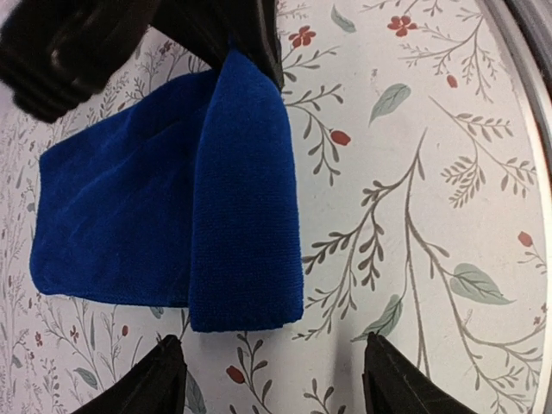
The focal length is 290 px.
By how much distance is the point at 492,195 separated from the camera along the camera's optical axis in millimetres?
110

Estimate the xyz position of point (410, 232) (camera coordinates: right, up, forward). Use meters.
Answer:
(0.061, -0.013, 0.121)

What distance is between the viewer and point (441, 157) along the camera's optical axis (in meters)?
0.123

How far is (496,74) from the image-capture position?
118 millimetres

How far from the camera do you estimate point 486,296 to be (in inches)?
4.01

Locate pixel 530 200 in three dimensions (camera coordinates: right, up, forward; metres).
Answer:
(0.121, 0.001, 0.101)

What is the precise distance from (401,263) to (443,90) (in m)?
0.091

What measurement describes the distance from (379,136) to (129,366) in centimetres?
20.5

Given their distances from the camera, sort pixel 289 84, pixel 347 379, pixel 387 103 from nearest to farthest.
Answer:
pixel 347 379, pixel 387 103, pixel 289 84

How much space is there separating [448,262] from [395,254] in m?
0.025

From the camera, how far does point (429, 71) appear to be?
0.133m

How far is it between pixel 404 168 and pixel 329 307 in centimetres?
7.3

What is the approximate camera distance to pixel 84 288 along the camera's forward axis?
177 mm

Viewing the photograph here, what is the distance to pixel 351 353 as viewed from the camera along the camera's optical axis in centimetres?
11.8

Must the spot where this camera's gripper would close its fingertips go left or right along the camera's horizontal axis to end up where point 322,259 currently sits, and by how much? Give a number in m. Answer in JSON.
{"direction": "right", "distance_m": 0.022}

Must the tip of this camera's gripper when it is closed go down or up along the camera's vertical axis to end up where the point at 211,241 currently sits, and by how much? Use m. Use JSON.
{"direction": "up", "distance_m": 0.038}

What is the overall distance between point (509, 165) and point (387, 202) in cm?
6.6

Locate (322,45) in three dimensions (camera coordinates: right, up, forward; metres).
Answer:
(0.029, 0.096, 0.160)

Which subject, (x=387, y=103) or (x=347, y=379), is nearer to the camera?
(x=347, y=379)

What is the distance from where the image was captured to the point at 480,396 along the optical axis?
0.296 ft

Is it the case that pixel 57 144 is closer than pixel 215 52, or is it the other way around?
pixel 215 52

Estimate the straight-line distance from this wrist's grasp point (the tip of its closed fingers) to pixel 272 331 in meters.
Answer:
0.041

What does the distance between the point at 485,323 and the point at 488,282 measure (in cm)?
1.9

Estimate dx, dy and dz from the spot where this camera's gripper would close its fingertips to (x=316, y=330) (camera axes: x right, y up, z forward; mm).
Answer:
(20, -7, 32)

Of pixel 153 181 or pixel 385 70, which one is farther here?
pixel 153 181

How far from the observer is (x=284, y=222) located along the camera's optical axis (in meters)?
0.111

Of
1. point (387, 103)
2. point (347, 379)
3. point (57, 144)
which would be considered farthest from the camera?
point (57, 144)
